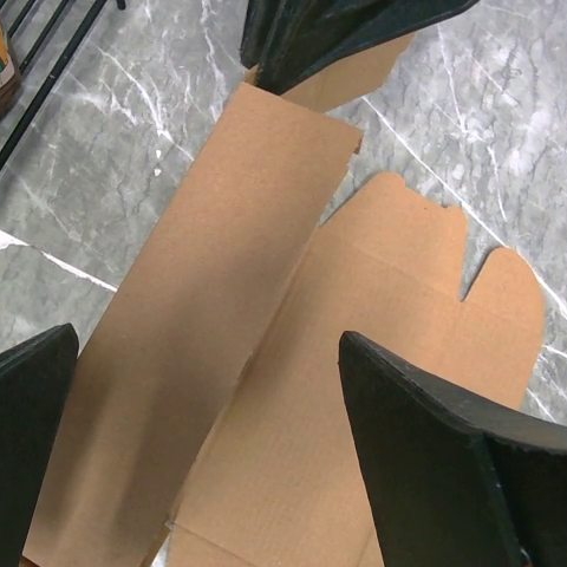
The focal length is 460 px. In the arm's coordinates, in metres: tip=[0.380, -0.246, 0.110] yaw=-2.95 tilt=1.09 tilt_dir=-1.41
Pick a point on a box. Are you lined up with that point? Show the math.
Box: at (240, 294)
Where the gripper would land if lowered straight down: (205, 341)
Offset right in the picture ≈ 0.010 m
Offset up in the picture ≈ 0.015 m
Picture right, in the arm's axes = (cos(yaw), sin(yaw)) = (cos(-2.95), sin(-2.95)) = (-0.982, -0.190)
Picture up, in the arm's axes = (-sin(yaw), cos(yaw)) = (0.190, -0.982)
Move = offset right × picture right + offset up × picture up = 0.010 × (-0.982, -0.190) + 0.015 × (0.190, -0.982) = (-0.007, -0.017) m
Goal = tip + move = (0.380, -0.246) + (-0.007, -0.017) = (0.373, -0.263) m
Length of the move = √((-0.007)² + (-0.017)²) = 0.018 m
Lined up (within 0.02 m)? 0.018 < 0.02, so yes
